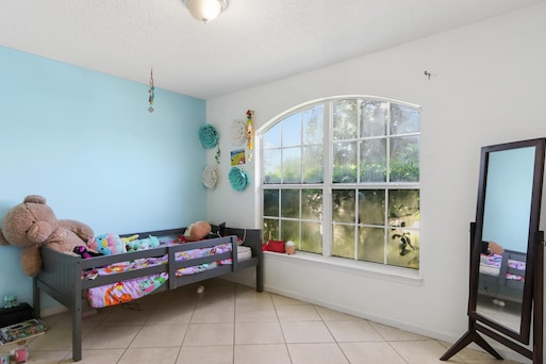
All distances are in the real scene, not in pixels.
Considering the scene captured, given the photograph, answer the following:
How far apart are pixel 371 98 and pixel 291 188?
126 cm

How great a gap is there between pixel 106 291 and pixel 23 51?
2.16m

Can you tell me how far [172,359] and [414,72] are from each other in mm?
2804

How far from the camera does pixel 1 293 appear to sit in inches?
94.1

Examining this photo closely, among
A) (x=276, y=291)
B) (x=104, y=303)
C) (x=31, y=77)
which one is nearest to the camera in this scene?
(x=104, y=303)

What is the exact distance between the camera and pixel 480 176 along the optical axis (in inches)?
78.8

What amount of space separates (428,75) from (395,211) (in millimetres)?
1131

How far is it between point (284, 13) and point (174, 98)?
6.71 feet

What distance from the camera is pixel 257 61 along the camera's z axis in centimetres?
279

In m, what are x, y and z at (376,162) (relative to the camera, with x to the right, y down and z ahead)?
(0.95, -0.18, 2.78)

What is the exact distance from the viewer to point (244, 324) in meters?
2.52

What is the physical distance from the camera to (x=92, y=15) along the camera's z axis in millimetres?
1992

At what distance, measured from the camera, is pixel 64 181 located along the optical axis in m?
2.73

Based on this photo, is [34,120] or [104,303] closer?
[104,303]

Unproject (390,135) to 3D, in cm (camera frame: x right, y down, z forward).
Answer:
(103, -41, 268)

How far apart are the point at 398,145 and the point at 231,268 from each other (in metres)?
2.00

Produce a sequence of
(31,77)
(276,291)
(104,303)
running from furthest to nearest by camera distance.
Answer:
(276,291) → (31,77) → (104,303)

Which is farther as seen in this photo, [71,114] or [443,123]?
[71,114]

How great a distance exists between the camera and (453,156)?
2.26 meters

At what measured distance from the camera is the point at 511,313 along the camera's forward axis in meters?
1.78

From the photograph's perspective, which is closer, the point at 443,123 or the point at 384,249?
the point at 443,123

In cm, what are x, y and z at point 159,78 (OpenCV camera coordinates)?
(-122, -110, 316)

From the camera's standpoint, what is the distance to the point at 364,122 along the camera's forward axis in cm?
285
